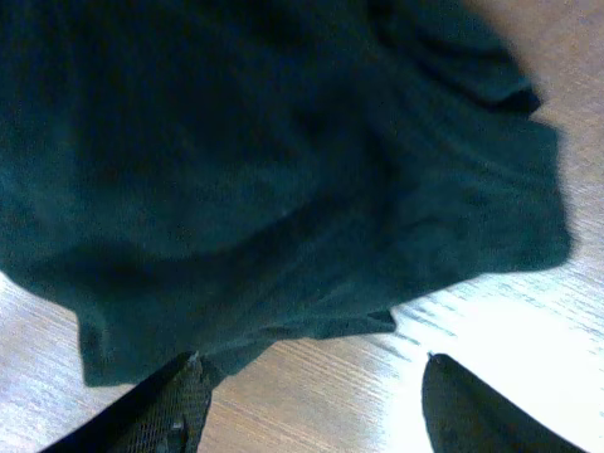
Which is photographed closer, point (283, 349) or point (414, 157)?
point (414, 157)

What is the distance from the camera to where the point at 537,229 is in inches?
5.52

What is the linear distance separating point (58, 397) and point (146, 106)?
170 mm

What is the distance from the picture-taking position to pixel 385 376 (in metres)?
0.176

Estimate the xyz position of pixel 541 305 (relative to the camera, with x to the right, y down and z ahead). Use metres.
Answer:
(0.091, 0.030, 0.152)

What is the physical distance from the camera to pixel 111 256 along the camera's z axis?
167mm

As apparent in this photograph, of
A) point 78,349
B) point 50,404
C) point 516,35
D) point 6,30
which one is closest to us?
point 516,35

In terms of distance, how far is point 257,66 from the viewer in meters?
0.139

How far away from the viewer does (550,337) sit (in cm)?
15.6

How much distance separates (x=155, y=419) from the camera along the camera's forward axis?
2.70 inches

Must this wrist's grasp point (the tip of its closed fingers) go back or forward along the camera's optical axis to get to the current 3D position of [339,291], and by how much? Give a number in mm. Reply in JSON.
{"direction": "forward", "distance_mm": 57}

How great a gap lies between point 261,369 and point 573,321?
0.429ft

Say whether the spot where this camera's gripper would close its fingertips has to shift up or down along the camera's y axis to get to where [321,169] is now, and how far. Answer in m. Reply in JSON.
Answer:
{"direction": "up", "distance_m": 0.055}

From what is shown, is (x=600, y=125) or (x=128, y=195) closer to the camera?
(x=600, y=125)

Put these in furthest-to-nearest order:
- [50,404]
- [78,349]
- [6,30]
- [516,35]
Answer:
[50,404]
[78,349]
[6,30]
[516,35]

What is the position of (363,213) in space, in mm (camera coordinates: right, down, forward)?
(22, -5, 145)

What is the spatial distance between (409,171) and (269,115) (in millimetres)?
52

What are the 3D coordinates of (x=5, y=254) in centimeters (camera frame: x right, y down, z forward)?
(-12.4, 1.2, 17.3)

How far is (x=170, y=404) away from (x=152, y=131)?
10.6cm

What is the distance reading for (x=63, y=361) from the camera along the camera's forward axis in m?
0.211

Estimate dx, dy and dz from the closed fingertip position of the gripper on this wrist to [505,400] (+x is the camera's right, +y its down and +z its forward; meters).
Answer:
(0.032, -0.005, -0.027)

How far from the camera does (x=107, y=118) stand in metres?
0.152

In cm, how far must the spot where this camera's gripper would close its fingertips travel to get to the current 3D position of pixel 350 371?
9.1

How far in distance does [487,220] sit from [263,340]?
102 millimetres

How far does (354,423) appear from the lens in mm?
188
